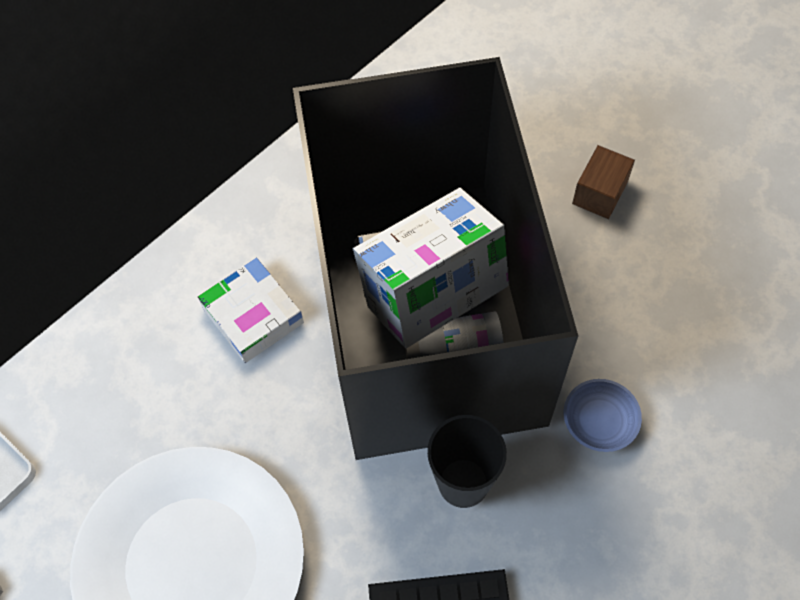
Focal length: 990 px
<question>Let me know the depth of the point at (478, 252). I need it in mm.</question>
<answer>The camera is 878 mm from the point at (478, 252).</answer>
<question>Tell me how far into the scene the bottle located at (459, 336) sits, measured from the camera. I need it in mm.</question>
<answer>Estimated at 1008 mm.</answer>
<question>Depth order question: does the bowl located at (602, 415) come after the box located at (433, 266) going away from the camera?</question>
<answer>Yes</answer>
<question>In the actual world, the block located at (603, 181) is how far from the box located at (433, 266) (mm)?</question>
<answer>Somewhere around 323 mm.</answer>
